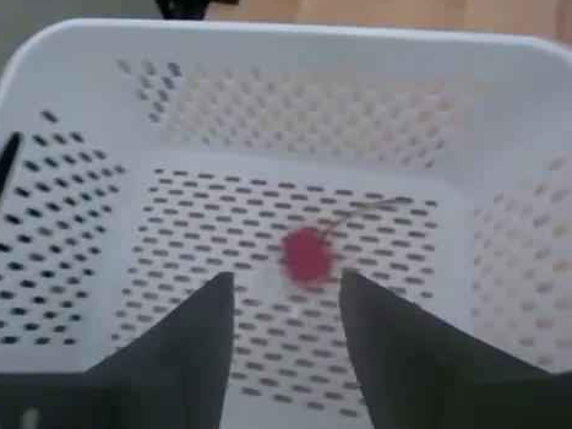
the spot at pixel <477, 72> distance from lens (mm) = 127
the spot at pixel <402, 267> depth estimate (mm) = 193
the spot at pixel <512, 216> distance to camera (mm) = 160
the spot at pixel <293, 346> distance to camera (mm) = 182
